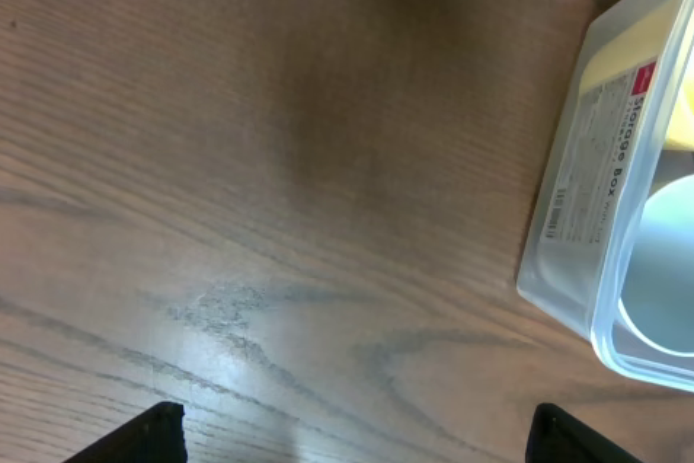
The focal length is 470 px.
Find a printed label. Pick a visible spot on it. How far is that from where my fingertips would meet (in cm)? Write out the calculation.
Where the fingertips would meet: at (345, 429), depth ≈ 9.5 cm
Printed label: at (597, 156), depth ≈ 20.6 cm
Ahead = object depth - fingertip depth = 20.6 - 9.5 = 11.1 cm
Right of the fingertips ≈ 10.9 cm
Down from the fingertips ≈ -8.0 cm
Total distance = √(ahead² + right² + down²) = √(11.1² + 10.9² + (-8.0)²) = 17.5 cm
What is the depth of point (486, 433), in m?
0.29
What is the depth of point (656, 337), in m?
0.20
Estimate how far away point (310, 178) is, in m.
0.26
